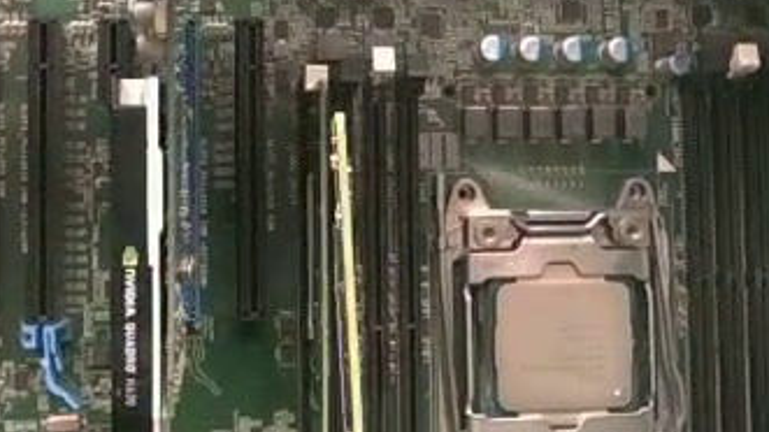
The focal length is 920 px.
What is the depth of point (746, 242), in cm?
29.6
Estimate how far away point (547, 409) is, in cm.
28.1
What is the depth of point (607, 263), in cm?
28.5
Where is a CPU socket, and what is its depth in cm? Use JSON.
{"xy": [556, 342], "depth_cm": 28.2}
